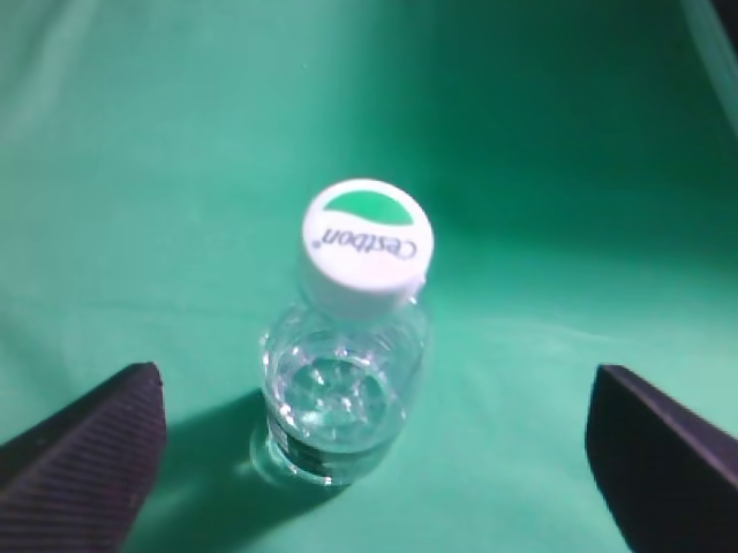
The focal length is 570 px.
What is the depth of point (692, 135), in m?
0.424
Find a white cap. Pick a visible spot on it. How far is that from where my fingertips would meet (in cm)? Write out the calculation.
Where the fingertips would meet: at (379, 407), depth ≈ 12.0 cm
White cap: at (367, 235), depth ≈ 12.6 cm
Forward = object depth - fingertip depth = 12.6 - 12.0 = 0.6 cm
Right of the fingertips ≈ -0.3 cm
Down from the fingertips ≈ -3.7 cm
Straight-line distance = √(forward² + right² + down²) = √(0.6² + (-0.3)² + (-3.7)²) = 3.8 cm
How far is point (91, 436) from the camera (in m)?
0.092
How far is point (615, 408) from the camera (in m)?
0.108
